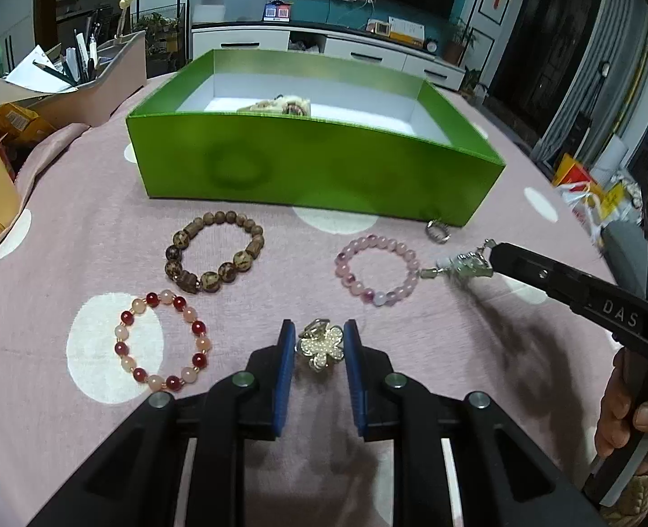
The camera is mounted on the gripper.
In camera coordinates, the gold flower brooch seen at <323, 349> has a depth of eleven centimetres.
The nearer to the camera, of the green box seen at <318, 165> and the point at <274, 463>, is the point at <274, 463>.
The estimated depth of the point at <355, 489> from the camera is ten centimetres.
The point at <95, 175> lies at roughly nineteen centimetres from the camera.
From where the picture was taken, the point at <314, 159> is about seventeen centimetres away.
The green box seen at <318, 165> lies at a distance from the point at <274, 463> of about seventeen centimetres.
